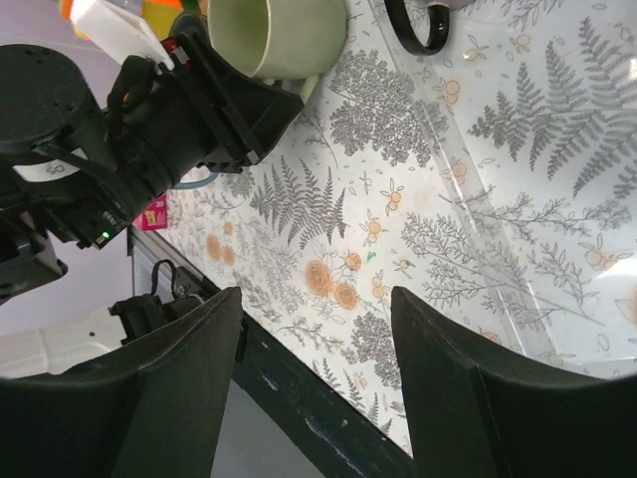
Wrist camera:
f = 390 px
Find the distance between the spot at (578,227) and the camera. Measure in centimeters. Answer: 24.4 centimeters from the camera.
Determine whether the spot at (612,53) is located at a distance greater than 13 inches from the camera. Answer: No.
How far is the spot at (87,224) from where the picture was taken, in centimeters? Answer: It's 23.2 centimeters away.
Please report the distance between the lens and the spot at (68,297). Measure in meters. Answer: 0.759 meters or so.
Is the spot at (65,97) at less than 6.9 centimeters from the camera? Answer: No.
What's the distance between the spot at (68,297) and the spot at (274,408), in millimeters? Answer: Around 502 millimeters, point to point.
